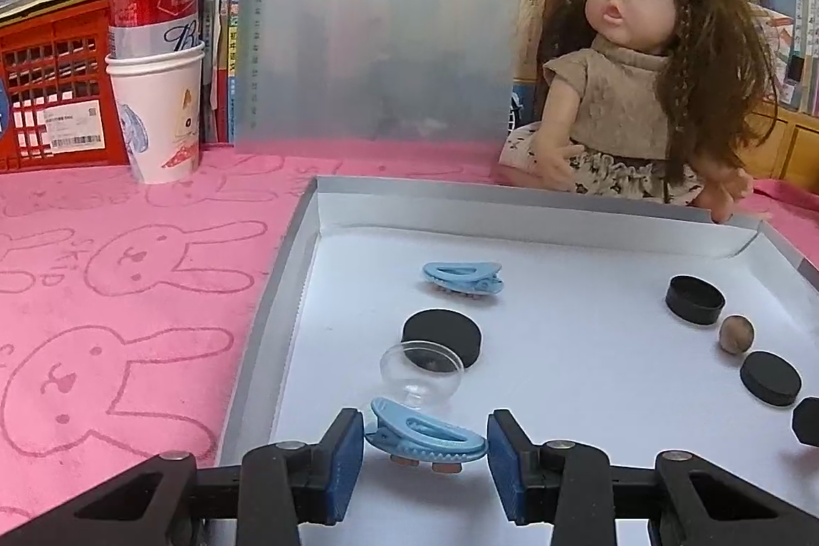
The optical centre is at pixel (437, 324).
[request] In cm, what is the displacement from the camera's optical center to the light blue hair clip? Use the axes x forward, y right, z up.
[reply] (15.6, 0.0, -4.3)
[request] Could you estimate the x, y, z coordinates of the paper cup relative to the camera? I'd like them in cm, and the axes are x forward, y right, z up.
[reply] (30.2, -18.5, 15.5)
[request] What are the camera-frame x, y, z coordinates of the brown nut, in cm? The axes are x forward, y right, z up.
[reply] (23.3, 15.2, -2.0)
